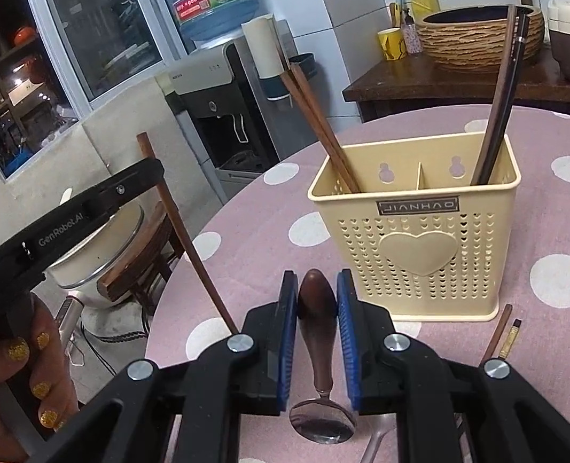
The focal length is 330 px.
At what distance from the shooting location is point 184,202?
3.757 ft

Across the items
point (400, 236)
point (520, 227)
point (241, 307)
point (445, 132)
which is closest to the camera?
point (400, 236)

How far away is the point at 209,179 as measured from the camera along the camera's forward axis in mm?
1206

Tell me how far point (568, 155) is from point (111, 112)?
1143mm

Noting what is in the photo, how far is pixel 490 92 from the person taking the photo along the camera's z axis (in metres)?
0.60

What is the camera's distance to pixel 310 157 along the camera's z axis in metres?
0.62

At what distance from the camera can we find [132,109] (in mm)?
934

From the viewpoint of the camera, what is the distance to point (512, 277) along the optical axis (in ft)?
0.87

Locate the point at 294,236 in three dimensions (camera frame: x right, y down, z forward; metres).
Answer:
(0.013, 0.007, 0.454)

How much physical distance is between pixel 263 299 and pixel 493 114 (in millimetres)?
309

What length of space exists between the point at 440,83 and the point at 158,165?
0.74 meters

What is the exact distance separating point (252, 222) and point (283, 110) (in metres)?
0.51

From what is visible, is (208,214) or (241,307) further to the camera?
(208,214)

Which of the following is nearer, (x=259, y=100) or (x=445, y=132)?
(x=445, y=132)

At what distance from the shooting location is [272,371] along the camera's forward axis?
7.5 centimetres

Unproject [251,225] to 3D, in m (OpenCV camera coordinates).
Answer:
(-0.052, -0.010, 0.515)

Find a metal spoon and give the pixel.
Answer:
[318,375]

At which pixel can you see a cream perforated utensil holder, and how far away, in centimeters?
[415, 228], 20.7 centimeters

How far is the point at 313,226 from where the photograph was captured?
456mm
